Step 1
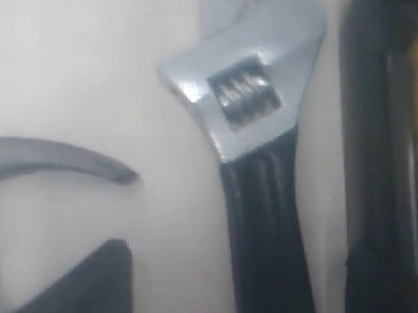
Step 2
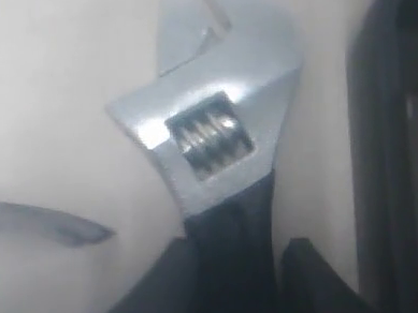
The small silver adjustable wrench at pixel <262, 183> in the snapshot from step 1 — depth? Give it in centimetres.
15 centimeters or so.
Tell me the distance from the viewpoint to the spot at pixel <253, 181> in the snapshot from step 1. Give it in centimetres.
Somewhere near 15 centimeters.
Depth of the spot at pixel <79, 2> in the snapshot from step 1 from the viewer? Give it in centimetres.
It's about 16 centimeters away.
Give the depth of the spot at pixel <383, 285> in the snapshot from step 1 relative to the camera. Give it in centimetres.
It's roughly 9 centimeters from the lens.
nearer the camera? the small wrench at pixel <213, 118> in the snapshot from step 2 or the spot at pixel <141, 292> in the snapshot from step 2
The spot at pixel <141, 292> in the snapshot from step 2 is nearer the lens.
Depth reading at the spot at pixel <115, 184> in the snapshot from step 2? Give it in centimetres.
Close to 13 centimeters.
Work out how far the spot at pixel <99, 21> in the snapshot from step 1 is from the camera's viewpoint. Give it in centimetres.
16 centimeters.
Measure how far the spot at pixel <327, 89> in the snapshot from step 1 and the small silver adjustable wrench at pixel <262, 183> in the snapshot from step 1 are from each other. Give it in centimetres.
Just about 4 centimeters.
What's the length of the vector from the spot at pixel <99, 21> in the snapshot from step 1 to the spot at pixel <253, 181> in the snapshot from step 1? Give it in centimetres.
Approximately 6 centimeters.
